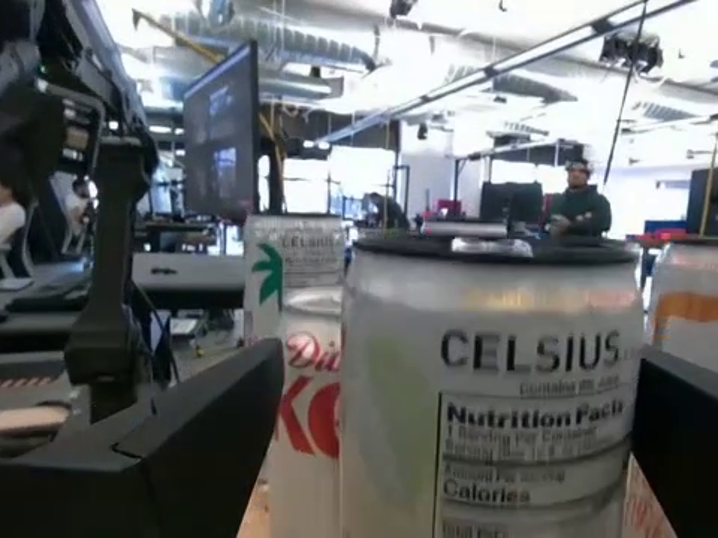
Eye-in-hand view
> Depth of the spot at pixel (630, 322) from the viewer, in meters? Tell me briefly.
Measured from the camera, the spot at pixel (630, 322) is 0.073 m away.
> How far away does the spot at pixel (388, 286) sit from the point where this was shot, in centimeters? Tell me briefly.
The range from the camera to the spot at pixel (388, 286) is 7.8 cm.
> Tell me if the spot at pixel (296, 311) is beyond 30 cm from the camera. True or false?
false
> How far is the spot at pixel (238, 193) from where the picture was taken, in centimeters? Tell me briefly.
From where the picture was taken, the spot at pixel (238, 193) is about 113.6 cm away.
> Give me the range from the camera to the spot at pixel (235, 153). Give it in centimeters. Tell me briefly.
The spot at pixel (235, 153) appears at a camera distance of 113.2 cm.
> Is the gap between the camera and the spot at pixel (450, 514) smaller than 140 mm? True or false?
true
